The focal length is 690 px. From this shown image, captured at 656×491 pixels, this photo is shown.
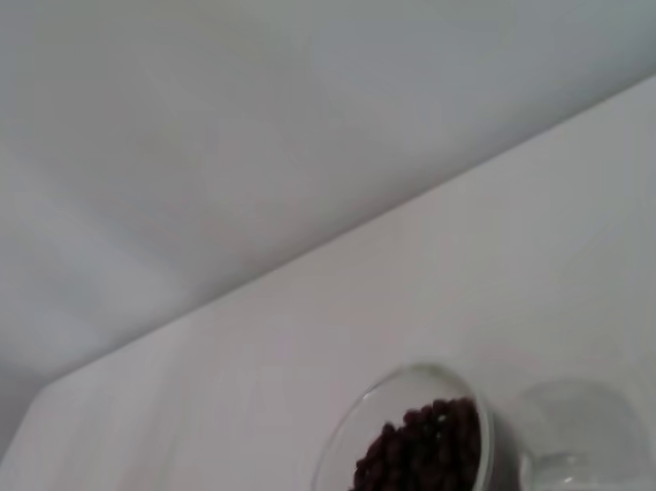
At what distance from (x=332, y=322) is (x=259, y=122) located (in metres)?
0.15

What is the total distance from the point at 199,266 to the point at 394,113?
0.833 feet

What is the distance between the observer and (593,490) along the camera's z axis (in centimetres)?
26.2

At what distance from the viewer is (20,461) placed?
784 millimetres

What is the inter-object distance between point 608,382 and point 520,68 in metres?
0.21

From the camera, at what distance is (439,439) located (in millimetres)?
248

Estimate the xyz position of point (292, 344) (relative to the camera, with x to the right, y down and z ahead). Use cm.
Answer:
(-2.5, 6.9, 48.7)

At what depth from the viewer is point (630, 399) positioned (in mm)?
274

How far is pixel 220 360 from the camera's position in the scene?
1.823 ft

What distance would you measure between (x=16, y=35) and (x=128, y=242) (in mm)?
206

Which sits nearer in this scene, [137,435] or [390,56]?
[390,56]

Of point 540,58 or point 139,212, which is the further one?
point 139,212

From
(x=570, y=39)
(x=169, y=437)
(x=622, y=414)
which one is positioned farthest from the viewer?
(x=169, y=437)

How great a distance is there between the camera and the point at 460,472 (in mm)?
233

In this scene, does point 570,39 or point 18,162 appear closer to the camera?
point 570,39

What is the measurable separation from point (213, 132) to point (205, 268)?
0.544ft

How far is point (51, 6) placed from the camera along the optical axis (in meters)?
0.44

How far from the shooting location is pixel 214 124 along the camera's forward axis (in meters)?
0.49

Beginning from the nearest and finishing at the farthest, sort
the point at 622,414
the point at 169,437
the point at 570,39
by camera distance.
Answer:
the point at 622,414 → the point at 570,39 → the point at 169,437

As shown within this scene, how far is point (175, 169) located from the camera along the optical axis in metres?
0.54

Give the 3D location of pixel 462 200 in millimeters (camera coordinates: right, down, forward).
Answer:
(83, -28, 433)

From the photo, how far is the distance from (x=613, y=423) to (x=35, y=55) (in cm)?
41.5

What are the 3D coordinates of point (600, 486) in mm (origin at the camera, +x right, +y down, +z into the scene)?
(102, 90, 261)
